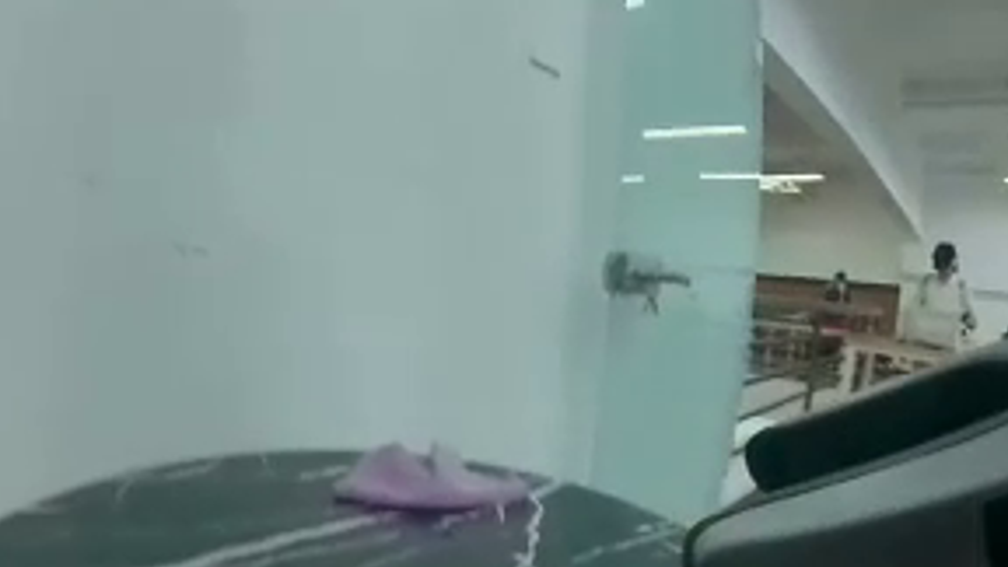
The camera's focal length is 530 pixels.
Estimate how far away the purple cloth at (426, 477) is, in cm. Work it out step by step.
Real size ≈ 23.2 cm
Opposite edges: (344, 477), (519, 477)
Size in pixels = 519 - 344 = 175 px
Distance from the camera = focal length · real size / size in pixels = 530 · 23.2 / 175 = 70.3 cm
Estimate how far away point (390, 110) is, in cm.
80.8
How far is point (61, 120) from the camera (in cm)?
53.6
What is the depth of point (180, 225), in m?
0.647
